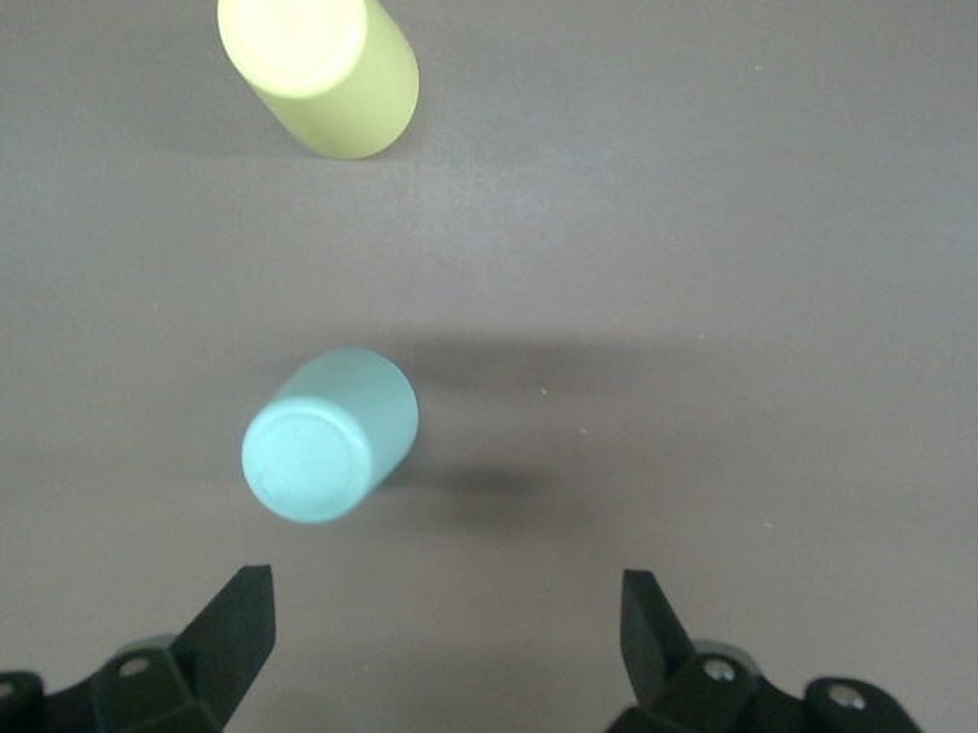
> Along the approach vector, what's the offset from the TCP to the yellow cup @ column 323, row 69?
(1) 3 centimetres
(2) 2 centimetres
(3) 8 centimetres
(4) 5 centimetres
3
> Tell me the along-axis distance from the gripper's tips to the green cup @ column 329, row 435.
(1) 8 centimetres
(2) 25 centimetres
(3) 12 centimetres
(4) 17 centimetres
1
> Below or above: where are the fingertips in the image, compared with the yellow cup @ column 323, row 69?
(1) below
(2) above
1
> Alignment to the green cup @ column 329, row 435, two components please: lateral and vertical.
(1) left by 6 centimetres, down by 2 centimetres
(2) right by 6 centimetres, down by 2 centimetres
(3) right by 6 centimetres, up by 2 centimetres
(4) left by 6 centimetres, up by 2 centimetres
4
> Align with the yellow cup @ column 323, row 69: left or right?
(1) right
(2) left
2
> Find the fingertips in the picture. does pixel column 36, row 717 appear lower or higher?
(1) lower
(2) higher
1
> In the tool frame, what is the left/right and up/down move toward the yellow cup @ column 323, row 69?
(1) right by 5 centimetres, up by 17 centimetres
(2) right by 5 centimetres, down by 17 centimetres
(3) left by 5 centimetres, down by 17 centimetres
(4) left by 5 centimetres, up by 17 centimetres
4
